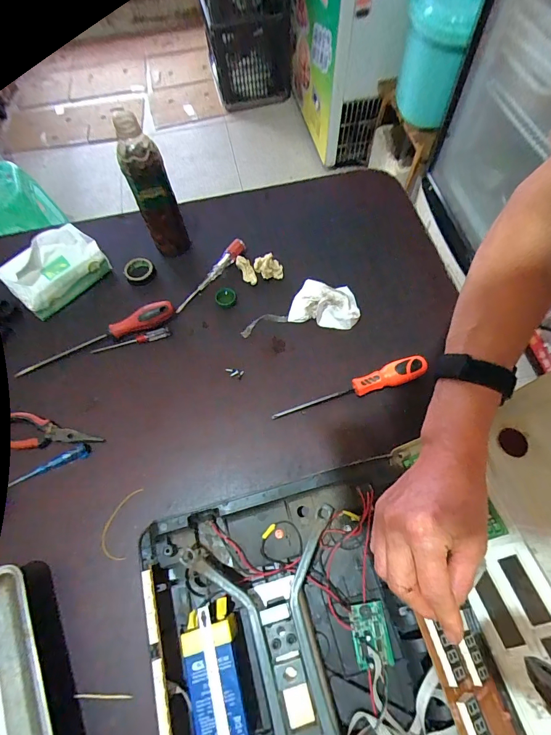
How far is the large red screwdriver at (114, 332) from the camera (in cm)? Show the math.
Edge pixels: (15, 375), (174, 306)
Real size parallel to the image plane ≈ 26.5 cm
Size in pixels = √((174 − 15)² + (375 − 306)²) = 173 px
Focal length ≈ 370 px
Distance = focal length × real size ÷ size in pixels = 370 × 26.5 ÷ 173 = 56.7 cm
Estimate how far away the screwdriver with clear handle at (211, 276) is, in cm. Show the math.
Edge pixels: (243, 242), (175, 310)
Real size parallel to the image plane ≈ 16.2 cm
Size in pixels = √((243 − 175)² + (310 − 242)²) = 96 px
Distance = focal length × real size ÷ size in pixels = 370 × 16.2 ÷ 96 = 62.4 cm
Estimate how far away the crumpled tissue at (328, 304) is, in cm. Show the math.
Edge pixels: (292, 302), (360, 313)
Real size parallel to the image plane ≈ 10.9 cm
Size in pixels = √((360 − 292)² + (313 − 302)²) = 69 px
Distance = focal length × real size ÷ size in pixels = 370 × 10.9 ÷ 69 = 58.4 cm
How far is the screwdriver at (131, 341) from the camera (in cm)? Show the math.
Edge pixels: (92, 353), (170, 331)
Real size parallel to the image plane ≈ 12.6 cm
Size in pixels = √((170 − 92)² + (353 − 331)²) = 81 px
Distance = focal length × real size ÷ size in pixels = 370 × 12.6 ÷ 81 = 57.6 cm
